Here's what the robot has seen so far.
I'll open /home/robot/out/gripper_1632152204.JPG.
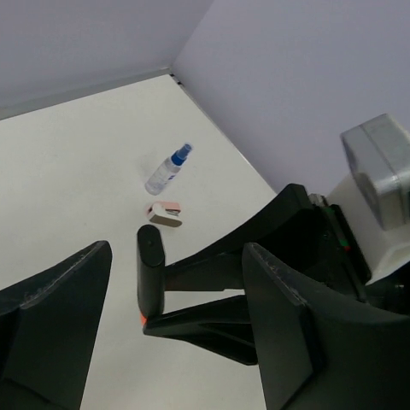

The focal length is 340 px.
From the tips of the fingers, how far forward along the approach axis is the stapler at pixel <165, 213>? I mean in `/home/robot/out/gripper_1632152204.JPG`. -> 28.5 cm
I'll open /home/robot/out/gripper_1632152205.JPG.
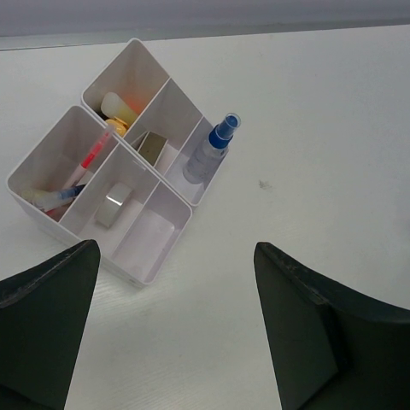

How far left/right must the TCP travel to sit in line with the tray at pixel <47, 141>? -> Left 11.2 cm
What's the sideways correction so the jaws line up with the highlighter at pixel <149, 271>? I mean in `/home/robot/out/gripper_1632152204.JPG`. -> Left 1.3 cm
